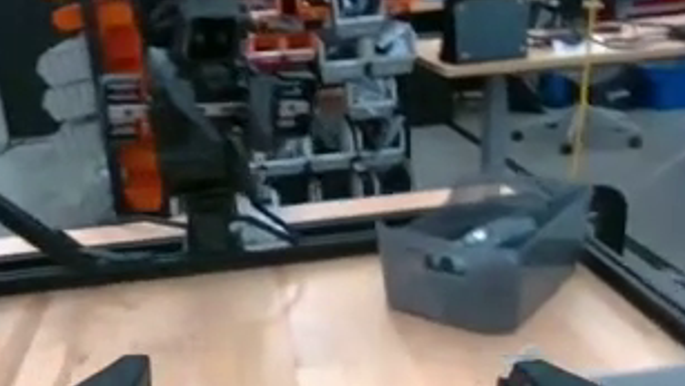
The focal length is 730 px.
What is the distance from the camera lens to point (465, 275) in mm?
614

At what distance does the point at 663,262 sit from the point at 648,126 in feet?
5.43

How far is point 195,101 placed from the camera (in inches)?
23.30

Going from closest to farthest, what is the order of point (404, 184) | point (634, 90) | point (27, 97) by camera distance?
1. point (404, 184)
2. point (634, 90)
3. point (27, 97)

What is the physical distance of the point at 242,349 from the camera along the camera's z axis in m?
0.61

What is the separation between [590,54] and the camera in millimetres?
2378

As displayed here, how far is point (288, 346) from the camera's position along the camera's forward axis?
61.1 centimetres

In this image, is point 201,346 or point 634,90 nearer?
point 201,346

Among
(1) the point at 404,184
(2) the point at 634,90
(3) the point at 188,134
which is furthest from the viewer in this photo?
(2) the point at 634,90

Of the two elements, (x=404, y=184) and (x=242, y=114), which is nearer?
(x=242, y=114)

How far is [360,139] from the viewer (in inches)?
99.57

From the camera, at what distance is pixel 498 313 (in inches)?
24.10

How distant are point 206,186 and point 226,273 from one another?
9.9 centimetres

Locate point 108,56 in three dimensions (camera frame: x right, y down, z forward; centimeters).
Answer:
(-88.8, -51.3, 269.1)

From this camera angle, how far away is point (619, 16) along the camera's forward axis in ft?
10.41

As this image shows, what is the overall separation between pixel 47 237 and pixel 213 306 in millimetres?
202

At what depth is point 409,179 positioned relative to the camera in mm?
2633

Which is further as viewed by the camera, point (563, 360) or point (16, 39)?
point (16, 39)

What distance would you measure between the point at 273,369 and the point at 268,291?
15.1 centimetres

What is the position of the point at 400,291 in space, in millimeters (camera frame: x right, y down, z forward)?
(50, 89, 655)

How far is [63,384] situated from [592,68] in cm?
215.3

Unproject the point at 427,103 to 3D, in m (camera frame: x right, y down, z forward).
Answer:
(0.462, -0.493, 4.224)

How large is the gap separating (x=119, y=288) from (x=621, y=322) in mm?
480
